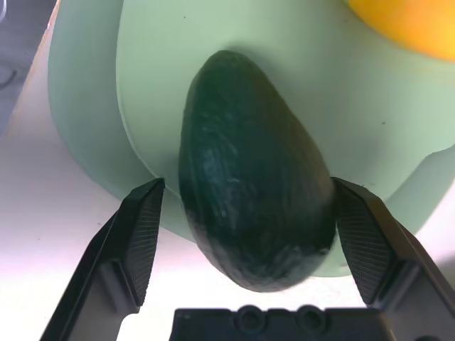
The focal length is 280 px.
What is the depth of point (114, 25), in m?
0.124
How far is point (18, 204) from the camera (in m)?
0.141
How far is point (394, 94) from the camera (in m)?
0.136
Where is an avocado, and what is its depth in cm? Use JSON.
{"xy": [258, 192], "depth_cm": 9.1}
